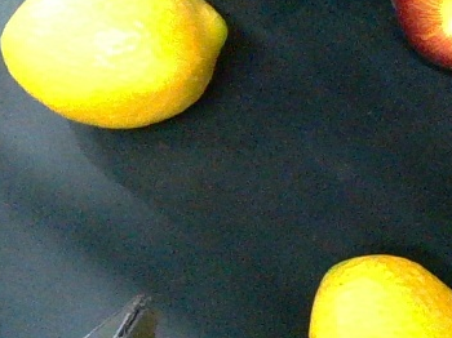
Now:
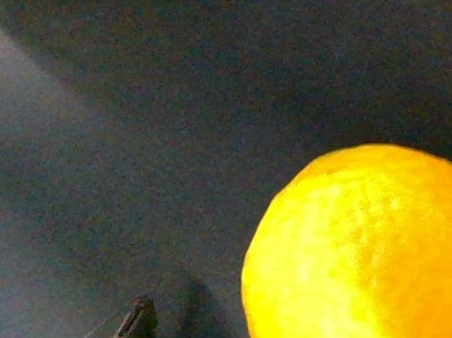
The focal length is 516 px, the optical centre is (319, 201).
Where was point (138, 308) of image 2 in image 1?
on the gripper
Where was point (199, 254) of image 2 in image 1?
[275, 317]
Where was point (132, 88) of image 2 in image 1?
[216, 217]
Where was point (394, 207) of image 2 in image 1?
[385, 288]
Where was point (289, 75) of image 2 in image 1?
[311, 196]
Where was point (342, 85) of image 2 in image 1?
[345, 198]
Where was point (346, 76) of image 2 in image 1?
[347, 192]
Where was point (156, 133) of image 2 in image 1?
[236, 244]
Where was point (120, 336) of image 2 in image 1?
on the gripper
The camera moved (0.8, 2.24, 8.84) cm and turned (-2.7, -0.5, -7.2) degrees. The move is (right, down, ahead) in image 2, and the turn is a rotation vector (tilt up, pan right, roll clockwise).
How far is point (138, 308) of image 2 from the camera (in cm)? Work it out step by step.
Same point in image 1: it moves with the camera, so can't triangulate
Depth by eye ≈ 9.2 cm
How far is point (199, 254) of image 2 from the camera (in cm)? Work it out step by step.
Same point in image 1: (275, 317)
Lens distortion: small
With the camera's turn undone = (275, 317) rotated by (2.7, 0.5, 7.2) degrees = (267, 286)
Parallax in x = 267 - 199 = 68 px
Pixels from centre = 267 - 319 = -52 px
Depth = (focal length · move right - pixels from centre · move ahead) / parallax = (516 · 0.8 - (-52) · 8.84) / 68 = (412.8 - (-459.68)) / 68 = 872.48 / 68 = 12.8 cm
